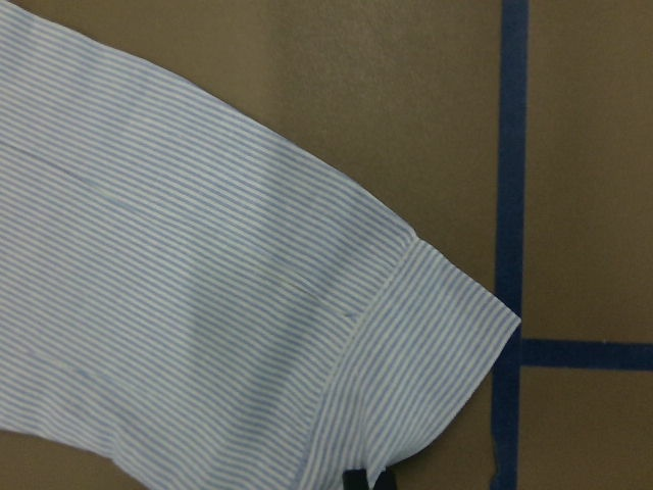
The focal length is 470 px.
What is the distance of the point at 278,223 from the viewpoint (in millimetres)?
176

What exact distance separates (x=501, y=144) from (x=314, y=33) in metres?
0.08

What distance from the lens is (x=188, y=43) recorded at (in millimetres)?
182

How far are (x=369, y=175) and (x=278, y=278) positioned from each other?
0.05 m

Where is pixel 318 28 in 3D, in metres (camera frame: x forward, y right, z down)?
(0.180, -0.003, -0.082)

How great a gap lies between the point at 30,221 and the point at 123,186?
39 mm

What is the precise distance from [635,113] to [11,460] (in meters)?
0.27

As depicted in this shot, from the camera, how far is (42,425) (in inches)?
6.97

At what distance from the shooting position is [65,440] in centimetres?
17.6

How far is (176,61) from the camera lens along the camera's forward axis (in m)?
0.18

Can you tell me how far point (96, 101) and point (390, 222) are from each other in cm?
12.2

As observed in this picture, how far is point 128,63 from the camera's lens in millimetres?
183

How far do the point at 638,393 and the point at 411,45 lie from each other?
5.96 inches

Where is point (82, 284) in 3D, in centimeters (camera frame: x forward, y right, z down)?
(18.0, -9.4, 1.6)

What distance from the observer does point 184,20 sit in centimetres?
18.2

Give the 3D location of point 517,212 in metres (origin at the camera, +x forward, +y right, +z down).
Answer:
(0.173, 0.070, -0.011)

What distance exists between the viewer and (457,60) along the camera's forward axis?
0.18 m

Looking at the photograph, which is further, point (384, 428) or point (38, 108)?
point (38, 108)

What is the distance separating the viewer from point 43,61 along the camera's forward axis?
184mm
